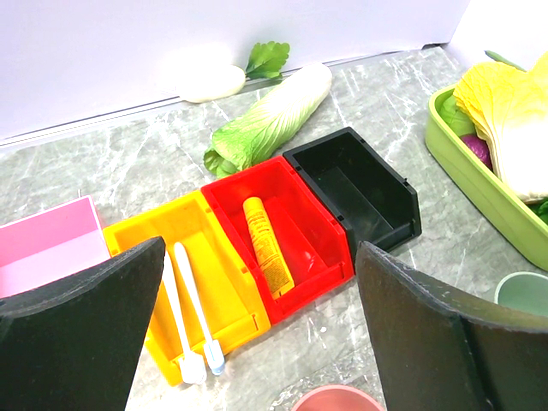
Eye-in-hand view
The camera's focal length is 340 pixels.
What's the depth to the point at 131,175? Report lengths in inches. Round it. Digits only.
20
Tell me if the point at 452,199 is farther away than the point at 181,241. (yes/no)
Yes
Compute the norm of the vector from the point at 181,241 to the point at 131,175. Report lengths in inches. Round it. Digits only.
6
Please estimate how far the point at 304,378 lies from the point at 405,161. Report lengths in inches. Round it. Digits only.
15
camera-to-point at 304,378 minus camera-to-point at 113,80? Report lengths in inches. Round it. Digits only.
-8
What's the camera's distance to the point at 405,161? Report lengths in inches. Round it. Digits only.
22
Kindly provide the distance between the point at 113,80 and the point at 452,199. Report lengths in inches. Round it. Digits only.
23
